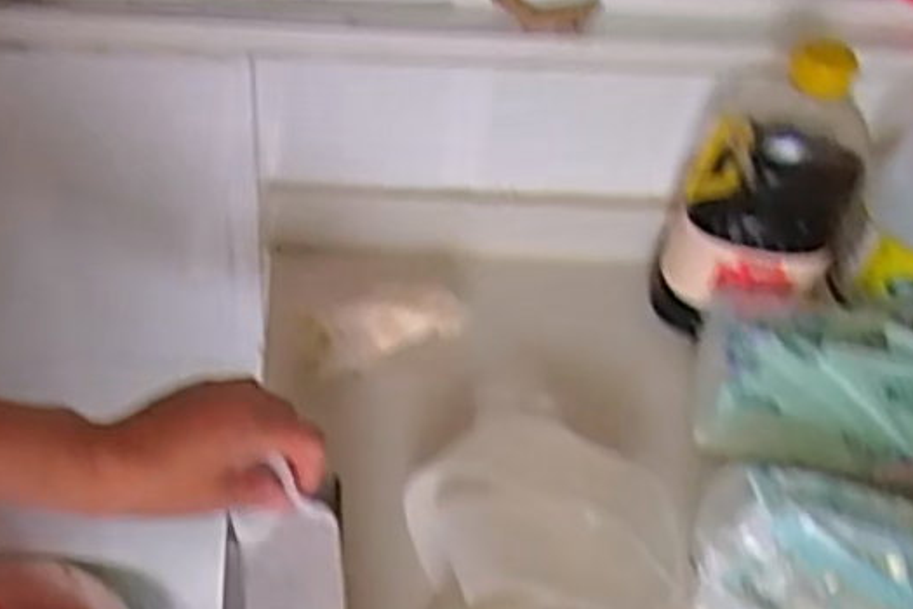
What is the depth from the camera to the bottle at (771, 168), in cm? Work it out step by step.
Edge pixels: (805, 37), (696, 336)
Real size across the line of sight ≈ 20.2 cm
Size in the image = √((805 - 696)² + (336 - 37)²) = 318 px
Focal length ≈ 1110 px
Distance from the camera = focal length × real size / size in the image = 1110 × 20.2 / 318 = 70.5 cm
